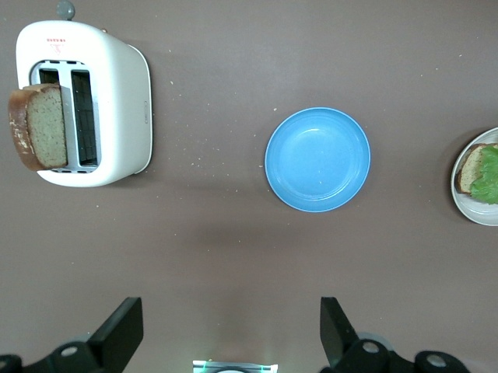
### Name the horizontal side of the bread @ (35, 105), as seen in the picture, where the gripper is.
right

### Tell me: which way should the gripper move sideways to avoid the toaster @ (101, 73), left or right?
right

